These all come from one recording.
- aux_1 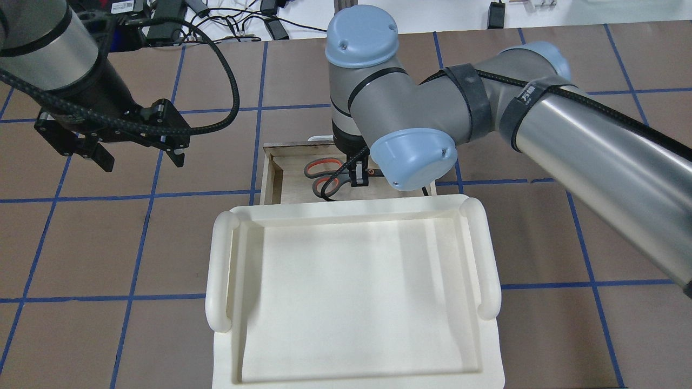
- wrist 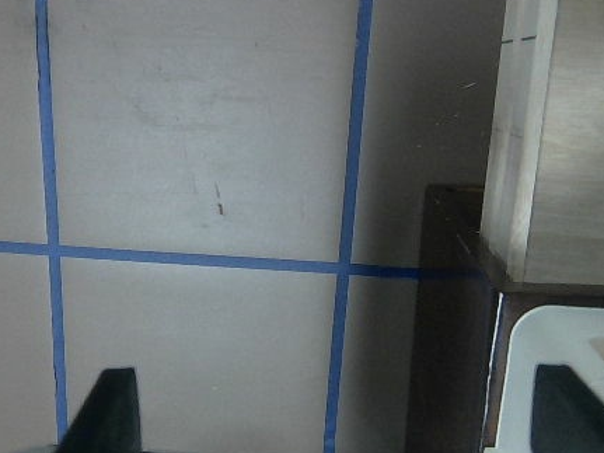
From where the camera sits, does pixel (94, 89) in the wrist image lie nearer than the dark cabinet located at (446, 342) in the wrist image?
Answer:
no
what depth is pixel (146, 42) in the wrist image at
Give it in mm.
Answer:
about 482mm
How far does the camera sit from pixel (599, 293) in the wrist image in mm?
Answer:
about 306mm
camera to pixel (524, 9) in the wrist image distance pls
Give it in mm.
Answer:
about 333mm
